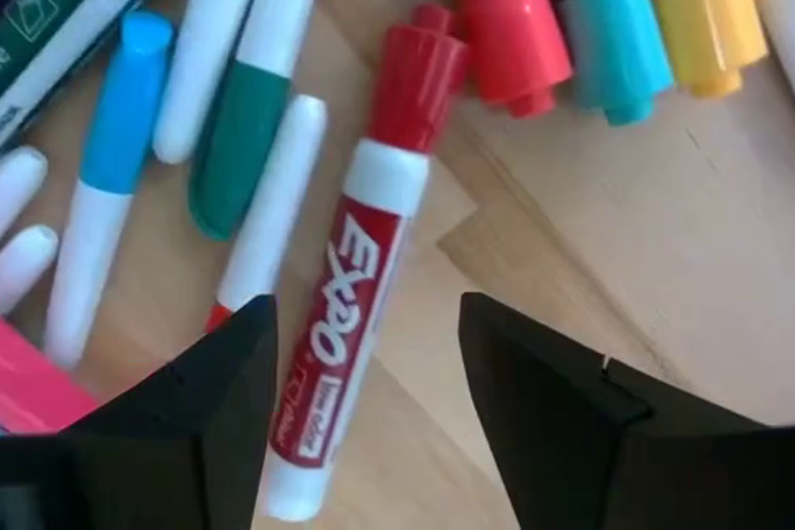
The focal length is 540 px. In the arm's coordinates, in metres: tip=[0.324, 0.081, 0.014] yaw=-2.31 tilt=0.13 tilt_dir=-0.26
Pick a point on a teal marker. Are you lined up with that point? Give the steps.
Teal marker: at (246, 120)
Going straight down, the gripper lands at: (381, 309)
Offset right in the picture ≈ -0.029 m
Offset up in the picture ≈ 0.039 m
Picture right, in the arm's axes = (cos(yaw), sin(yaw)) = (cos(-2.31), sin(-2.31)) = (-0.674, -0.739)
Picture up, in the arm's axes = (-sin(yaw), cos(yaw)) = (0.739, -0.674)
Move = offset right × picture right + offset up × picture up = -0.029 × (-0.674, -0.739) + 0.039 × (0.739, -0.674) = (0.048, -0.005) m
Target = tip + move = (0.324, 0.081) + (0.048, -0.005) = (0.372, 0.076) m
Length of the move = √(0.048² + (-0.005)²) = 0.048 m
Lined up (within 0.02 m)? 0.048 ≥ 0.02, so no
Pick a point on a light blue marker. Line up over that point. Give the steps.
Light blue marker: at (107, 186)
Going straight down, the gripper lands at: (381, 309)
Offset right in the picture ≈ -0.060 m
Offset up in the picture ≈ 0.025 m
Picture right, in the arm's axes = (cos(yaw), sin(yaw)) = (cos(-2.31), sin(-2.31)) = (-0.674, -0.739)
Picture up, in the arm's axes = (-sin(yaw), cos(yaw)) = (0.739, -0.674)
Move = offset right × picture right + offset up × picture up = -0.060 × (-0.674, -0.739) + 0.025 × (0.739, -0.674) = (0.059, 0.027) m
Target = tip + move = (0.324, 0.081) + (0.059, 0.027) = (0.383, 0.108) m
Length of the move = √(0.059² + 0.027²) = 0.065 m
Lined up before the move (within 0.02 m)? 0.065 ≥ 0.02, so no
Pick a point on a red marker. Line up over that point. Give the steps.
Red marker: at (354, 274)
Going straight down, the gripper lands at: (381, 309)
Offset right in the picture ≈ -0.005 m
Offset up in the picture ≈ 0.007 m
Picture right, in the arm's axes = (cos(yaw), sin(yaw)) = (cos(-2.31), sin(-2.31)) = (-0.674, -0.739)
Picture up, in the arm's axes = (-sin(yaw), cos(yaw)) = (0.739, -0.674)
Move = offset right × picture right + offset up × picture up = -0.005 × (-0.674, -0.739) + 0.007 × (0.739, -0.674) = (0.009, -0.001) m
Target = tip + move = (0.324, 0.081) + (0.009, -0.001) = (0.333, 0.080) m
Length of the move = √(0.009² + (-0.001)²) = 0.009 m
Lined up before the move (within 0.02 m)? 0.009 < 0.02, so yes
